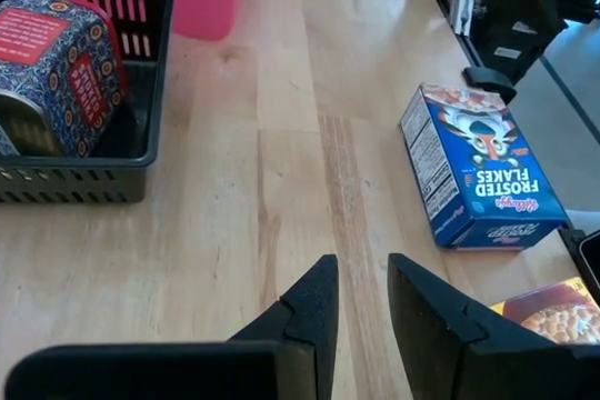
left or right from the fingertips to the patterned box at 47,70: left
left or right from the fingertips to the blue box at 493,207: right
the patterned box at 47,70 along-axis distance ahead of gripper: 7.3 centimeters
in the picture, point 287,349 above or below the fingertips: below
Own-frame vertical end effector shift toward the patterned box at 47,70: up
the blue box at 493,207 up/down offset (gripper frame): down by 2.1 centimeters
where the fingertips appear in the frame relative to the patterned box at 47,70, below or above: below
